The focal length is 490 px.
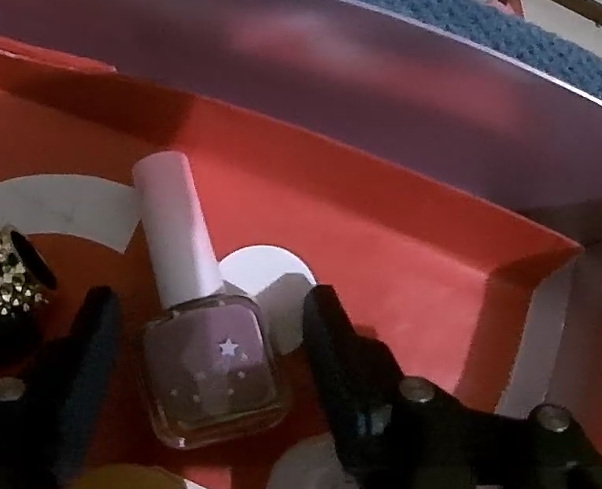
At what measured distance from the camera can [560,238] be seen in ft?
0.37

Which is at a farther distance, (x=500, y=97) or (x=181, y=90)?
(x=181, y=90)

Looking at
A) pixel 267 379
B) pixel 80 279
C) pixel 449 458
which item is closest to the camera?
pixel 449 458

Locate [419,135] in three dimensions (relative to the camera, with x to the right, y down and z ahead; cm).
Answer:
(2.9, -2.5, 11.0)

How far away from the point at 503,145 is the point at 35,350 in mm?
133

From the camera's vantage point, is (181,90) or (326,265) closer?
(181,90)

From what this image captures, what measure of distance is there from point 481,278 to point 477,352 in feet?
0.07

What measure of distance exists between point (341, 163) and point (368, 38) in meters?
0.04

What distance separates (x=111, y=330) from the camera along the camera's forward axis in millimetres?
108

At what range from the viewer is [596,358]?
0.367ft

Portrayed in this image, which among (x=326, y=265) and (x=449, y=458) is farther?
(x=326, y=265)

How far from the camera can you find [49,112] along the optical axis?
14.1cm

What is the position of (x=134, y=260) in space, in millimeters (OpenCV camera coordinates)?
(-49, 5, 136)

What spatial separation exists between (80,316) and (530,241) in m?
0.11

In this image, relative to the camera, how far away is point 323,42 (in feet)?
0.31

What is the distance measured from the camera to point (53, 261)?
134mm

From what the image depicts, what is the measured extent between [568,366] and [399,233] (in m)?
0.07

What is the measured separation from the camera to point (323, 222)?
137 mm

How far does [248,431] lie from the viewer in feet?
0.37

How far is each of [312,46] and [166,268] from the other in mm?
65

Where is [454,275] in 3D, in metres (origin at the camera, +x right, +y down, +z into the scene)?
(0.045, 0.010, 0.135)

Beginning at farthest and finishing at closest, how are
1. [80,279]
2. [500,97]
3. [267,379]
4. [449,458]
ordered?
1. [80,279]
2. [267,379]
3. [500,97]
4. [449,458]

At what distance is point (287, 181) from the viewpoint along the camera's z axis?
0.14 metres
